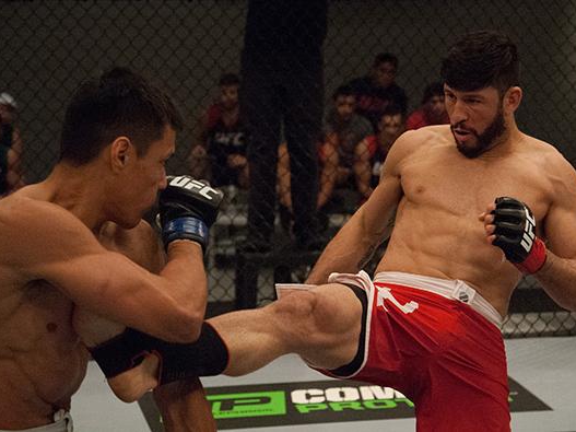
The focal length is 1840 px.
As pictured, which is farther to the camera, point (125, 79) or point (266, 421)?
point (266, 421)

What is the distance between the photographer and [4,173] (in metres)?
9.39

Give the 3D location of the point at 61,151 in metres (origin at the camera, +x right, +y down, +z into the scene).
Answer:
(-0.41, -0.12, 3.35)

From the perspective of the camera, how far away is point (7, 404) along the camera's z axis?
3.38 meters

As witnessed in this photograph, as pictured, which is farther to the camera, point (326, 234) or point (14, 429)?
point (326, 234)

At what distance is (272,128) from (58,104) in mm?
4624

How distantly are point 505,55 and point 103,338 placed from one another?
1.46m

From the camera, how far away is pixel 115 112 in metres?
3.25

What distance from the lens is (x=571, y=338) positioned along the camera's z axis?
25.6 feet

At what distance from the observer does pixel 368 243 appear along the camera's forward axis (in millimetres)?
4876

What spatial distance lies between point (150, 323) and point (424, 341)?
1232mm

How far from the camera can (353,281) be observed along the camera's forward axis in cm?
443

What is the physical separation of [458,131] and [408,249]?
1.12ft

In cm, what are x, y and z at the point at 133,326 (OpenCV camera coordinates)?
(-27, 19, 324)

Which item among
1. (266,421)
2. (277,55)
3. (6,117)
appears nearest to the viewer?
(266,421)

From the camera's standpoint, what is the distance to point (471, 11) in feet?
40.1

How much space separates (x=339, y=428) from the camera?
19.0 ft

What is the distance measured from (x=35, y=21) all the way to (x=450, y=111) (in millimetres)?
7638

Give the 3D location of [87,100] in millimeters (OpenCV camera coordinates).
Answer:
(-354, -205, 3260)

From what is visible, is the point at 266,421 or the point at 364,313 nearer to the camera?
the point at 364,313

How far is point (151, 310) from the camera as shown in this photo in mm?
3203

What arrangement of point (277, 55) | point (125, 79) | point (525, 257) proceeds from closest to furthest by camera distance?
point (125, 79)
point (525, 257)
point (277, 55)

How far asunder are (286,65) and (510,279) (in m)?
2.99
